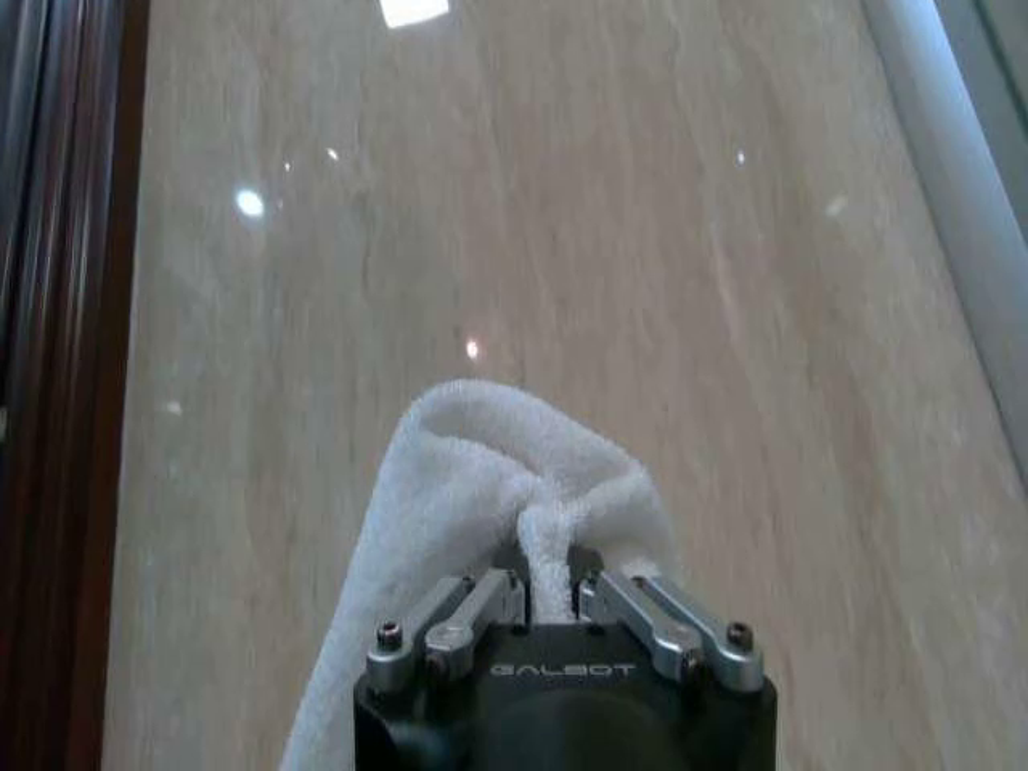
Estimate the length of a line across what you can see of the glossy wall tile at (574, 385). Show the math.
Physical span ≈ 50.4 cm
Endpoints: (129, 385), (987, 385)
Span in the image = 987 - 129 = 858 px
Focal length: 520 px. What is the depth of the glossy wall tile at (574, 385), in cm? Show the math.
Depth = focal length × physical span / span in the image = 520 × 50.4 / 858 = 30.5 cm
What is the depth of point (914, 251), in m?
0.314
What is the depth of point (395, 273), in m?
0.327
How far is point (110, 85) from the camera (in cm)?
34.6
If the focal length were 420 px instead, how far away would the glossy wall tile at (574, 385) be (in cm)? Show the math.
Depth = focal length × physical span / span in the image = 420 × 50.4 / 858 = 24.7 cm
